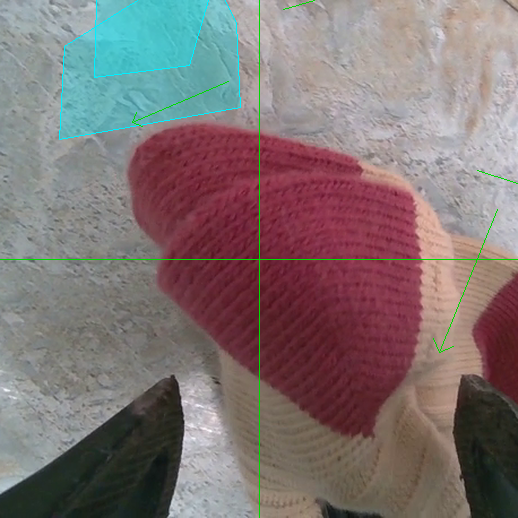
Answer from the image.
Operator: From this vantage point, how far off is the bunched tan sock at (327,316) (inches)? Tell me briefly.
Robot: 3.1 inches, roughly.
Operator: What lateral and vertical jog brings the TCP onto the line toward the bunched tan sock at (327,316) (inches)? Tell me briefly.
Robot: 0.0 inches right and 1.0 inches up to line up with the bunched tan sock at (327,316).
